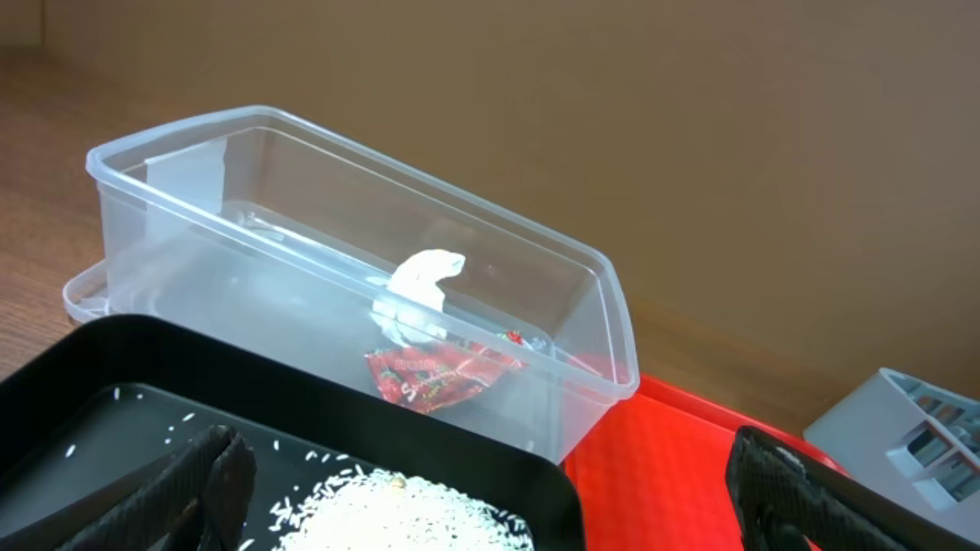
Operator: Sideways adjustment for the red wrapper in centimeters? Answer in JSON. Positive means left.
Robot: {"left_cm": 3.6}
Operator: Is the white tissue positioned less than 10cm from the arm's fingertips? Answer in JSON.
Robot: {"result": false}
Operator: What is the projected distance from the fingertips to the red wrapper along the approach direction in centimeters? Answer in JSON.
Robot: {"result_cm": 15.3}
